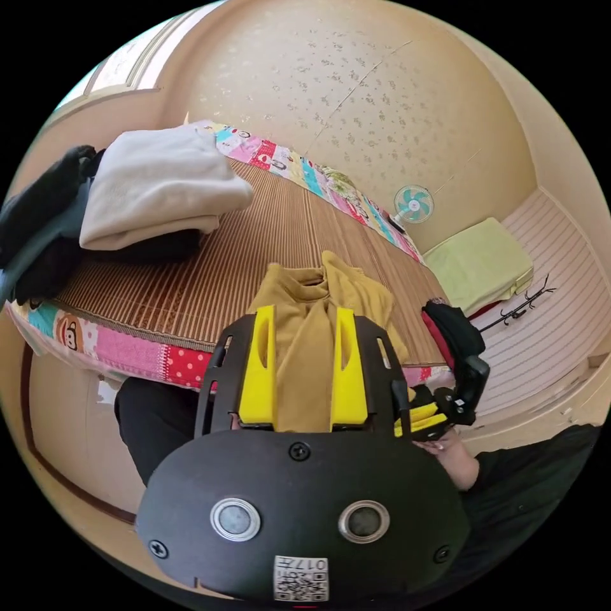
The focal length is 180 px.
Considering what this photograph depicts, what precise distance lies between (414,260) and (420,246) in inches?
49.49

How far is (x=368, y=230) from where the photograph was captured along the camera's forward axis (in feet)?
3.36

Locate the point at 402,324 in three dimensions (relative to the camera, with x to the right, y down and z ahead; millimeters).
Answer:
(370, 50, 642)

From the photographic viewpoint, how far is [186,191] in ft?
0.65

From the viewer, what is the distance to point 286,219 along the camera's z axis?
57.8 cm

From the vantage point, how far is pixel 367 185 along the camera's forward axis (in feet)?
4.94

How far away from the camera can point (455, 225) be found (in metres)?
1.82

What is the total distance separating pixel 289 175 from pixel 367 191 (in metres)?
1.12

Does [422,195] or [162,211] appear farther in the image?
[422,195]

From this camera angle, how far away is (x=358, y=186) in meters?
1.51

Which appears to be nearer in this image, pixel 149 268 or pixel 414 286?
pixel 149 268

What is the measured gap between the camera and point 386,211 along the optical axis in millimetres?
1738

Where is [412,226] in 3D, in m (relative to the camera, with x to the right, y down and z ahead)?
(1.320, -1.073, 1.895)

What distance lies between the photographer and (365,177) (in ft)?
4.70

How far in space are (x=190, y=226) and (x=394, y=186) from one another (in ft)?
6.71

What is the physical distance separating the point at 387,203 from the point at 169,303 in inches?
84.80

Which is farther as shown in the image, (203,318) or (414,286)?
(414,286)

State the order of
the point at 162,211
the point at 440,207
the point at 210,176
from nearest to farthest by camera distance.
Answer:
the point at 162,211
the point at 210,176
the point at 440,207

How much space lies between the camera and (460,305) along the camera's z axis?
1818 mm

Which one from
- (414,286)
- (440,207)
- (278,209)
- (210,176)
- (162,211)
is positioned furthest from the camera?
(440,207)

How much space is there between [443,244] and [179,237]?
2986 mm

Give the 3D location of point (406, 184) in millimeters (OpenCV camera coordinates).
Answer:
(1056, -1348, 1461)

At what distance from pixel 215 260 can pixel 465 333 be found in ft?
3.63
